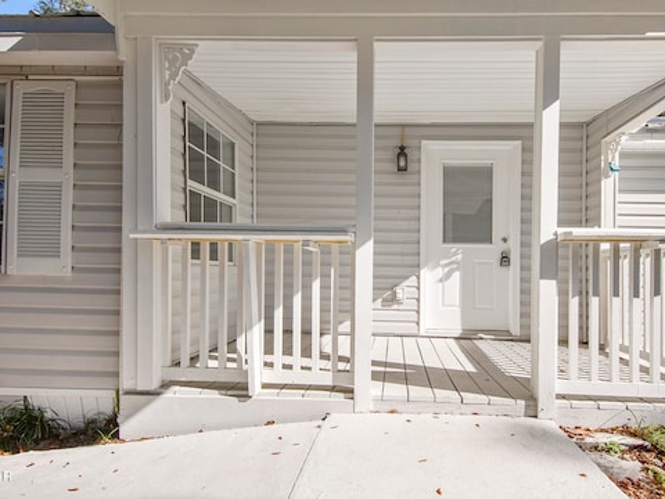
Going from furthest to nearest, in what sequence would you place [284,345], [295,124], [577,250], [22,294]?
1. [295,124]
2. [284,345]
3. [22,294]
4. [577,250]

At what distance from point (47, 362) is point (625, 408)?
3.39m

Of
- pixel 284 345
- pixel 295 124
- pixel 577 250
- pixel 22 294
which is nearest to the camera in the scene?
pixel 577 250

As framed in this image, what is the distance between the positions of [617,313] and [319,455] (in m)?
1.80

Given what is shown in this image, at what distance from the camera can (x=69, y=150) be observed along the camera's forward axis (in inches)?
117

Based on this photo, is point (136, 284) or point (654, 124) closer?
point (136, 284)

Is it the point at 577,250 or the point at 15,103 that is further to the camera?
the point at 15,103

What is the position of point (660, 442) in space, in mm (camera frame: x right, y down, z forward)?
(1652, 975, 2175)

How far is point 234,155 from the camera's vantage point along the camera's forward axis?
4340mm

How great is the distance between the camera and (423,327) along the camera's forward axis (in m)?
4.42

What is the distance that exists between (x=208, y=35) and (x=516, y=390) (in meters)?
2.70

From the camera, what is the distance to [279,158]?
184 inches

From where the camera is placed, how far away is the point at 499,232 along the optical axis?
14.4 feet

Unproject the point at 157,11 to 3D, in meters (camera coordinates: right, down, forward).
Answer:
(-0.97, -1.33, 2.67)

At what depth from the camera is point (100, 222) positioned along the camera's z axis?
2.96 m

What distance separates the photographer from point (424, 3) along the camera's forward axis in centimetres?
247

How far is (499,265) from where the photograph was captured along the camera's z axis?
439cm

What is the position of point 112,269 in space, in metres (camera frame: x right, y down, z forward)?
(-1.34, 0.12, 2.94)

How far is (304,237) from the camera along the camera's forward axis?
254 cm

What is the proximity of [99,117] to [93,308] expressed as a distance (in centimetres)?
118

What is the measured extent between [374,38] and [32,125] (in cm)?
219

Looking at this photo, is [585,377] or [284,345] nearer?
[585,377]

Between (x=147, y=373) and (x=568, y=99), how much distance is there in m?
3.71
